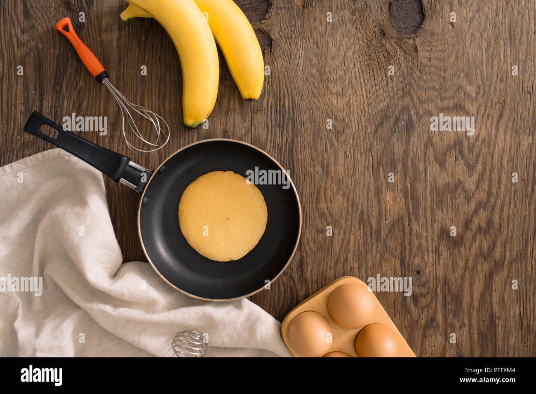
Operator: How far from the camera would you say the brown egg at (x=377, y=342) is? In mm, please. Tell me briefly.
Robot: Approximately 436 mm.
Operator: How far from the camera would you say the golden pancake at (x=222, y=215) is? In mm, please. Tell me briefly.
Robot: Approximately 479 mm.
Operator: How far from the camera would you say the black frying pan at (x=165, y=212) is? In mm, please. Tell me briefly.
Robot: Approximately 487 mm.
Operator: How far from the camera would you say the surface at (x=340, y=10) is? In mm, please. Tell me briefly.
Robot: Approximately 494 mm.
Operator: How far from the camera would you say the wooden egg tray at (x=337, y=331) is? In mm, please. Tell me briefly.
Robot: Approximately 460 mm.
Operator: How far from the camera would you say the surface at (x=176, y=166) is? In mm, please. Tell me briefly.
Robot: Approximately 484 mm.
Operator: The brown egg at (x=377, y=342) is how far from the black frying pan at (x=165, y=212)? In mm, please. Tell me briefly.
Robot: roughly 245 mm
